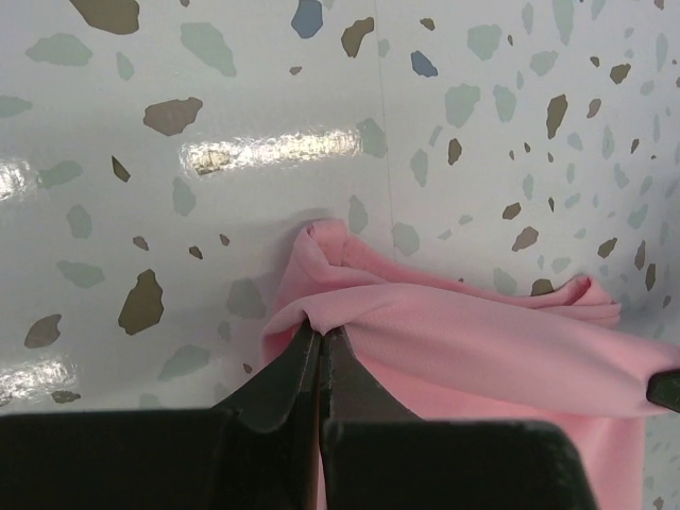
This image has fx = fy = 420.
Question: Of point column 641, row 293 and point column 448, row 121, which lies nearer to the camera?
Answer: point column 448, row 121

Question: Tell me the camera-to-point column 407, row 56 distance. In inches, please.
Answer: 7.2

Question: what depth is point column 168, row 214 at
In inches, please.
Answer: 6.0

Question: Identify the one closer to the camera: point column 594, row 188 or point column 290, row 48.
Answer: point column 290, row 48

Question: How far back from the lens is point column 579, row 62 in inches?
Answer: 9.0

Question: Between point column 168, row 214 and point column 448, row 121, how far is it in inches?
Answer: 5.3

